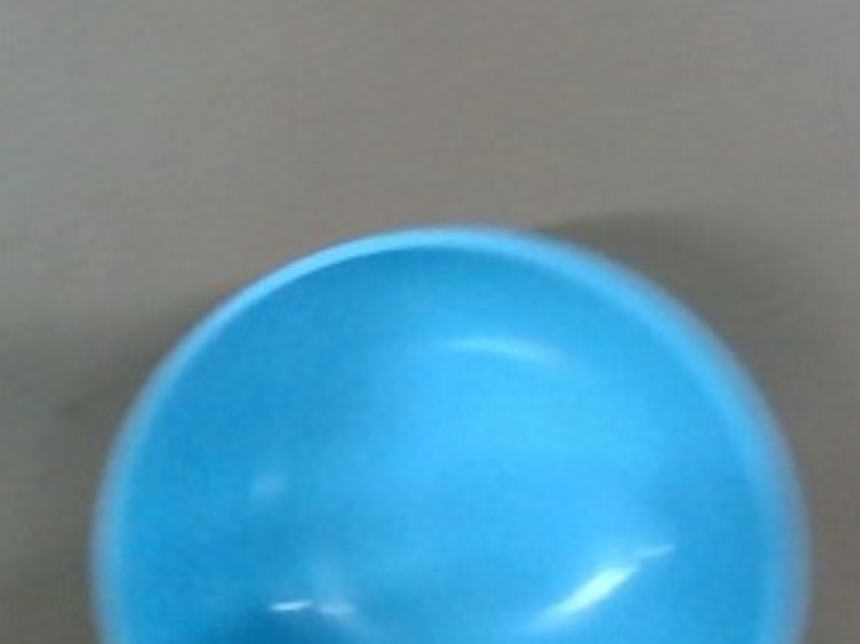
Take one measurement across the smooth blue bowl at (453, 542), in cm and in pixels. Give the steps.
True size: about 13.7 cm
Edge pixels: (94, 565), (803, 565)
Size in pixels = 803 - 94 = 709 px
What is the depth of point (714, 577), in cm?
27.6
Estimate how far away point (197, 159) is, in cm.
30.6
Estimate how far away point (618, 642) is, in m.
0.292
